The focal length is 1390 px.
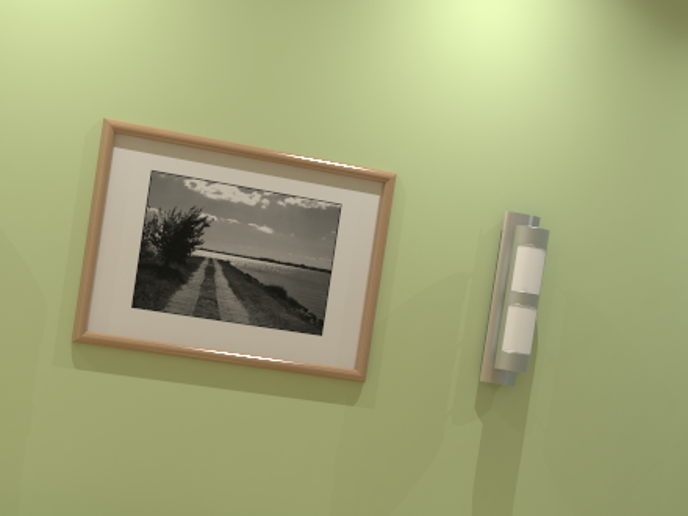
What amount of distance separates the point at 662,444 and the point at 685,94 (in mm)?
1237

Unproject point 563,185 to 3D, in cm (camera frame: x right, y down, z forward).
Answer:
(74, -24, 492)

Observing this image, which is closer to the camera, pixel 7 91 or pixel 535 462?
pixel 7 91

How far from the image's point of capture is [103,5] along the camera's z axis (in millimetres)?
4278

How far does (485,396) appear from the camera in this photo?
480 centimetres

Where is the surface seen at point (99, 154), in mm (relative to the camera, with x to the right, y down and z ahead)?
(-754, -322, 4258)

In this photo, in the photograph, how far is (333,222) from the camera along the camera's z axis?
4.58 m

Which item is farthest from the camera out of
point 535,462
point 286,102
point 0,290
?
point 535,462

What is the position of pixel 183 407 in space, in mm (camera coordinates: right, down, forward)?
(-508, 474, 4375)

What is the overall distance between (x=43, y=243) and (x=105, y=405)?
0.54 m

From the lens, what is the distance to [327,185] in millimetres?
4568

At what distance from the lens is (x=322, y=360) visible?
456cm

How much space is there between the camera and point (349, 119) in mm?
4599

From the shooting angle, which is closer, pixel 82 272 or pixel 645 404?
pixel 82 272

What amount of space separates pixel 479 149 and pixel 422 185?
0.24m

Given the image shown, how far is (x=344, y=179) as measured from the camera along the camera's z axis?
15.1 ft

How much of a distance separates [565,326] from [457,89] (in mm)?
900

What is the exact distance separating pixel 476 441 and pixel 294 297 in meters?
0.83

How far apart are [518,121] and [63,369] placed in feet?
5.80

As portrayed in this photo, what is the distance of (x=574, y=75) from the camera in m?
4.93

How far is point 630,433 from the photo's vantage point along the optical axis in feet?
16.5

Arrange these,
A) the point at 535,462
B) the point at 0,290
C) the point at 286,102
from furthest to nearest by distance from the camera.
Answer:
the point at 535,462, the point at 286,102, the point at 0,290

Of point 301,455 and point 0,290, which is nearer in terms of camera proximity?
point 0,290
